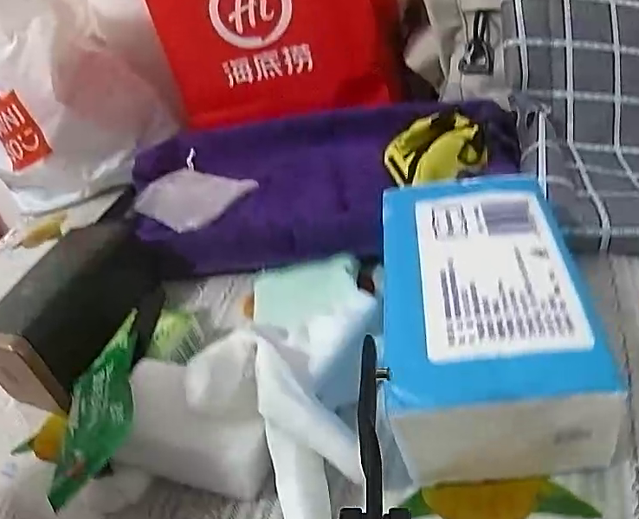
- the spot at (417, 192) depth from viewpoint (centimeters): 28.9
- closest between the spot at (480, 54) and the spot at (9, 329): spot at (9, 329)
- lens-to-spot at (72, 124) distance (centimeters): 51.8
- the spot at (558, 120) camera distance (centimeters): 38.6
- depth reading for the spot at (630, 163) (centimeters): 35.9
